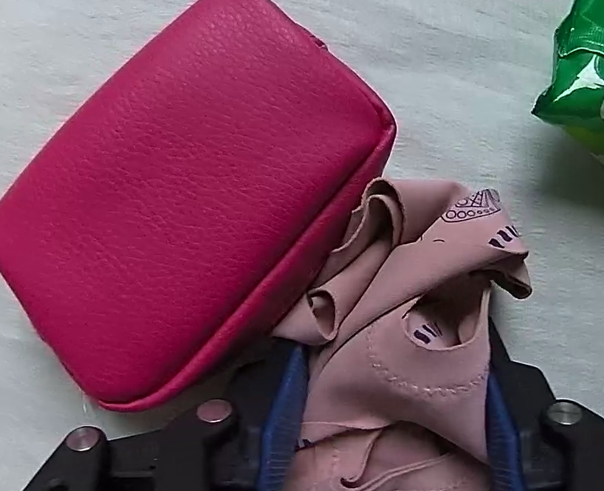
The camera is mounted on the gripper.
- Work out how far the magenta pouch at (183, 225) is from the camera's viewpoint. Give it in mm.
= 80
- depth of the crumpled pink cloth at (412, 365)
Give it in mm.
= 87
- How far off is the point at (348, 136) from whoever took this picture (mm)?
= 83
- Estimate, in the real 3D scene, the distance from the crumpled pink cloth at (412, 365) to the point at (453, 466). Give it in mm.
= 29
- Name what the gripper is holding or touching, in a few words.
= A crumpled pale pink cloth
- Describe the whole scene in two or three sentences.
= A black gripper with blue pads has a crumpled, pale pink printed fabric between its jaws. A bright magenta pouch with a leathery texture lies beside it on a whitish surface. Part of a shiny green package shows at the upper right edge.
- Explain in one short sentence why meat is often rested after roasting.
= Resting helps the meat keep more of its juices when it is cut.
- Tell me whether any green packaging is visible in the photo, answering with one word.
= Yes
